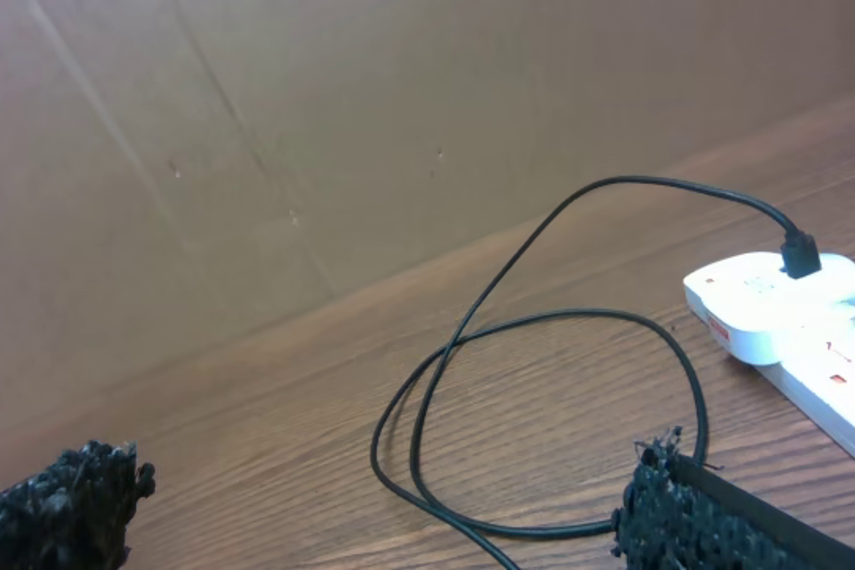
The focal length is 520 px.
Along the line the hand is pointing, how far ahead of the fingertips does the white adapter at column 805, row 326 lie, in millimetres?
156mm
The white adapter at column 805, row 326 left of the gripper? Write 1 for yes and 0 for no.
0
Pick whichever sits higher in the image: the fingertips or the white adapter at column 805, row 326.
the white adapter at column 805, row 326
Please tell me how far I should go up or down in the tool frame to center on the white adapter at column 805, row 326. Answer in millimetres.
56mm down
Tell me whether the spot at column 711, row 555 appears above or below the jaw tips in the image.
below
